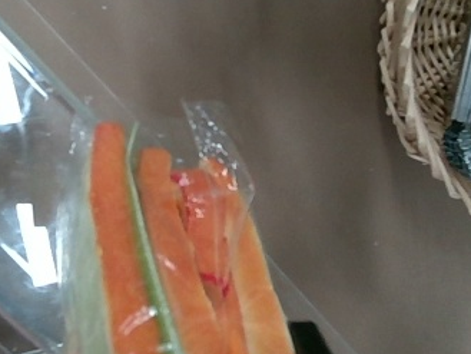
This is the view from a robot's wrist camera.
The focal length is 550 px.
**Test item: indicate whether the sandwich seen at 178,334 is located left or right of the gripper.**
Right.

